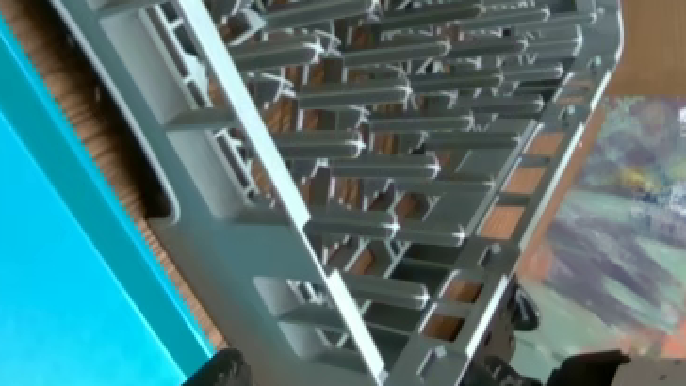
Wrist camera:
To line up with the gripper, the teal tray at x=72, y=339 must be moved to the right in this image.
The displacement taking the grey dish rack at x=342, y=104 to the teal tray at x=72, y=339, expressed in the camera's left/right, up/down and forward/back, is 121 mm to the left, 116 mm down and 87 mm back.
